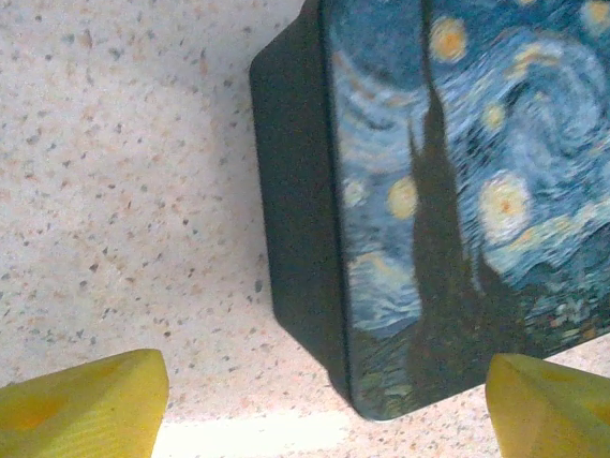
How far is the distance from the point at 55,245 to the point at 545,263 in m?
0.17

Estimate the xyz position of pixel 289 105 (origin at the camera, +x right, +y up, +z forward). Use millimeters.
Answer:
(-4, 36, 123)

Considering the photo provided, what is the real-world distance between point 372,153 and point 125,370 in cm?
7.6

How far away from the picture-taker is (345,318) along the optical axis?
0.369 feet

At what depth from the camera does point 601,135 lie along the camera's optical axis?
14.4cm

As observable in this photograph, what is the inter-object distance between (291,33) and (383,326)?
0.09 metres

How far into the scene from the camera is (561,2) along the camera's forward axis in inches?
5.03

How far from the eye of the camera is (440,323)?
4.95 inches

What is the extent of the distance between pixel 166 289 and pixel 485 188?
12.3 cm

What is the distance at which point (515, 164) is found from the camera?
0.426 ft

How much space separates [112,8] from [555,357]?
12.16 inches

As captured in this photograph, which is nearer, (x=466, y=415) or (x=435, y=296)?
(x=435, y=296)

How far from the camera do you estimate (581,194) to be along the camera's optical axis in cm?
14.4

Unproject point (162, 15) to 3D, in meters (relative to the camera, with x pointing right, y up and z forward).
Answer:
(-0.053, 0.080, 0.155)

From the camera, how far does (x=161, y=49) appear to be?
0.16m

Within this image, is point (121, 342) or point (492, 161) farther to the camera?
point (121, 342)

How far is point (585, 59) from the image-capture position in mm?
136

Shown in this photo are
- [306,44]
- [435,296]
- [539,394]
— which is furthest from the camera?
[435,296]

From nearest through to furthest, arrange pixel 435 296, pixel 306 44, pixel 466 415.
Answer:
pixel 306 44 < pixel 435 296 < pixel 466 415

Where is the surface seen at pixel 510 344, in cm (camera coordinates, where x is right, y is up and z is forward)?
(7.0, -3.9, 13.9)

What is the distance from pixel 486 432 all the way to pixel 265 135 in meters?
0.22

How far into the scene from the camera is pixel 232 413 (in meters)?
0.18
